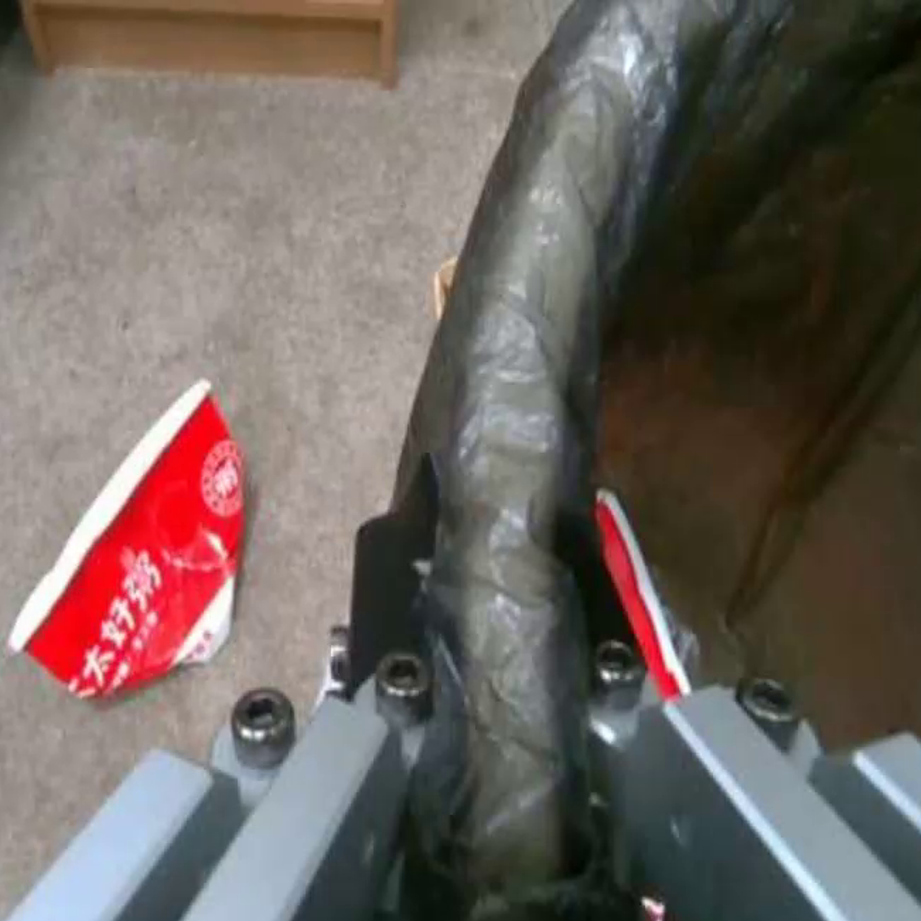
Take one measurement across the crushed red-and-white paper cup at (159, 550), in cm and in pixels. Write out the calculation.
Real size ≈ 10.0 cm
Edge pixels: (91, 504), (232, 600)
Apparent size = √((232 - 91)² + (600 - 504)²) = 171 px
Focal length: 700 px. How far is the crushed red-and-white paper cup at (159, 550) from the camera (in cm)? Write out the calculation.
Distance = focal length × real size / apparent size = 700 × 10.0 / 171 = 40.9 cm
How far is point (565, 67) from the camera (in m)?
0.141
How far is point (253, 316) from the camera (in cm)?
60.2
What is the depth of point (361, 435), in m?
0.546
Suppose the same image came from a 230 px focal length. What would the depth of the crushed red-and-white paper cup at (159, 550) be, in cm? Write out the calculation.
Distance = focal length × real size / apparent size = 230 × 10.0 / 171 = 13.5 cm
